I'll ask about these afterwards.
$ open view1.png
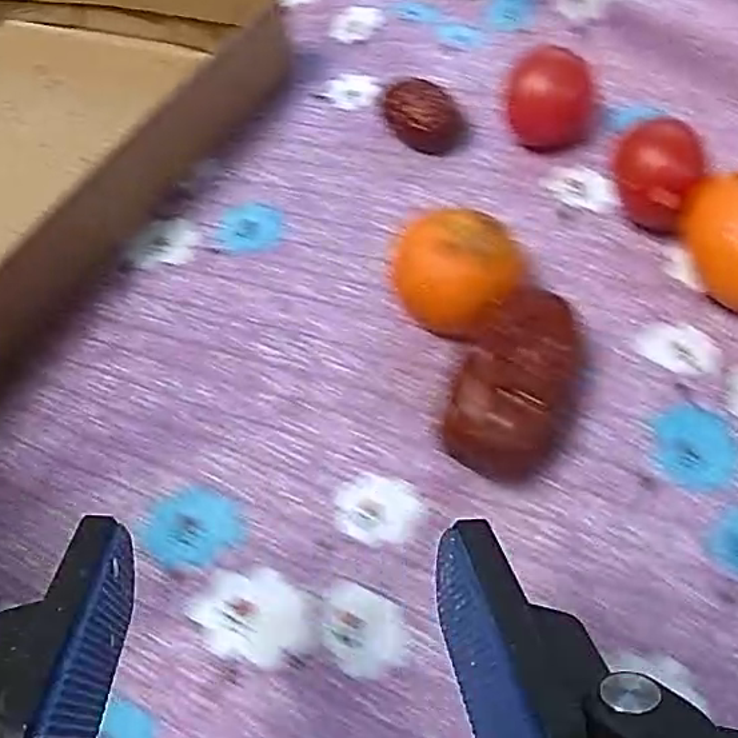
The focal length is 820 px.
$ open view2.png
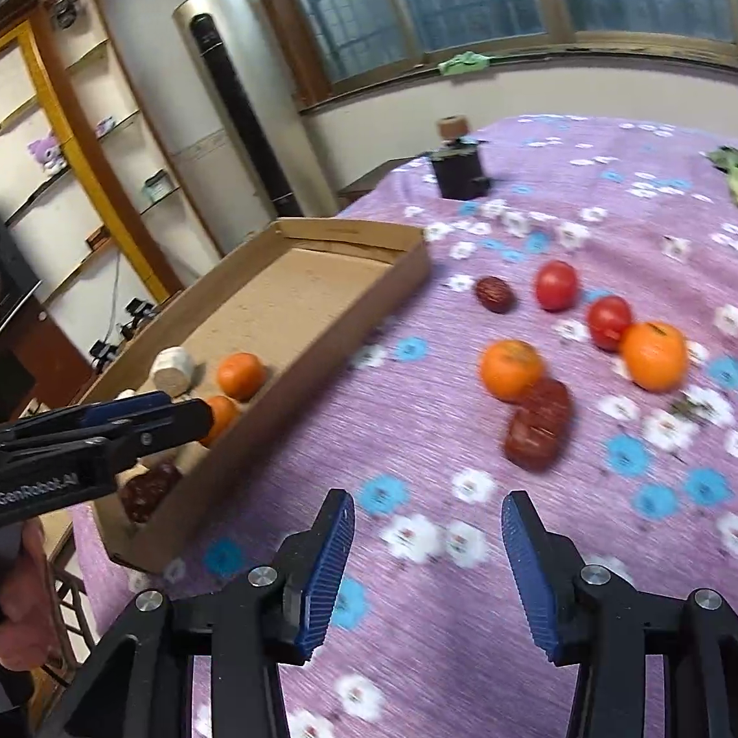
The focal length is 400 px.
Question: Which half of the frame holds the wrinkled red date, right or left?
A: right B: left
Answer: A

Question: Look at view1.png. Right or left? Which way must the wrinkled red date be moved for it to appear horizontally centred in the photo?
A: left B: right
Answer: A

